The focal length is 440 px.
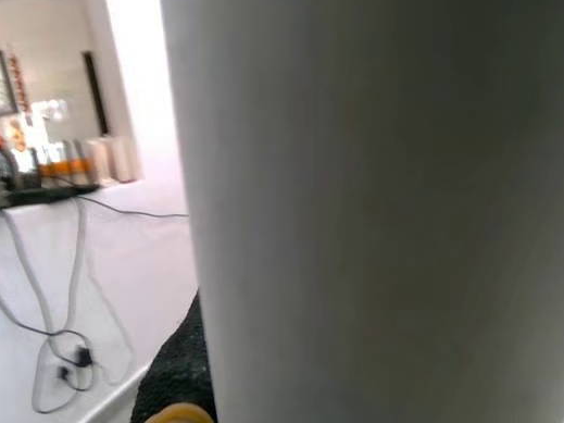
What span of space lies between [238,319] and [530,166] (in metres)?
0.038

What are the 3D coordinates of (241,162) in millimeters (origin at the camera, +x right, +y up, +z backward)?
(-4, 5, -49)

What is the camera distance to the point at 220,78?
47 mm

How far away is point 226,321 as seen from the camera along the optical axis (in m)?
0.059

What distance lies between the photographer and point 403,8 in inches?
1.56

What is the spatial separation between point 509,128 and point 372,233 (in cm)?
1.7

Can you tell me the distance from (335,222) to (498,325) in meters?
0.022

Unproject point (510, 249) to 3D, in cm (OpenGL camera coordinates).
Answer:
(2.4, -0.4, -4.5)

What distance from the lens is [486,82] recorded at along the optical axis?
0.040 metres

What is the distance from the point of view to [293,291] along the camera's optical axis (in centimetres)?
5.2

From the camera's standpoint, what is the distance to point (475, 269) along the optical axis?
46mm

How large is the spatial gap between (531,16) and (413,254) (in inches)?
0.98

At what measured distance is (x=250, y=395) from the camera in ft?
0.197

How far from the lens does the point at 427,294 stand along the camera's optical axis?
0.048 metres

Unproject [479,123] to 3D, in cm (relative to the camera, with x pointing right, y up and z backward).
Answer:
(1.9, 0.8, -4.1)

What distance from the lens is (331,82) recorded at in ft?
0.141

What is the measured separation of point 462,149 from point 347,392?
1.27 inches

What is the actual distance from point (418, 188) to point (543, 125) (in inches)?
0.51
